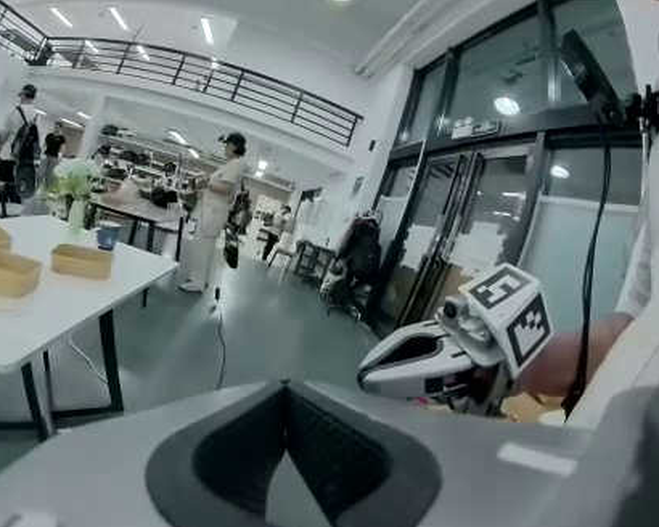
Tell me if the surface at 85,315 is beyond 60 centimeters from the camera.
no
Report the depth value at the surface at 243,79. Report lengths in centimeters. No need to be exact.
About 356 centimeters.
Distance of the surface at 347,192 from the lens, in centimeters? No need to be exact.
Roughly 418 centimeters from the viewpoint.
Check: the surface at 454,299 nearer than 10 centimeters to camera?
no
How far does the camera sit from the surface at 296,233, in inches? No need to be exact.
Maybe 185 inches.
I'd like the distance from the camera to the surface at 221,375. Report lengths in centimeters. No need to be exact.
I'd say 135 centimeters.
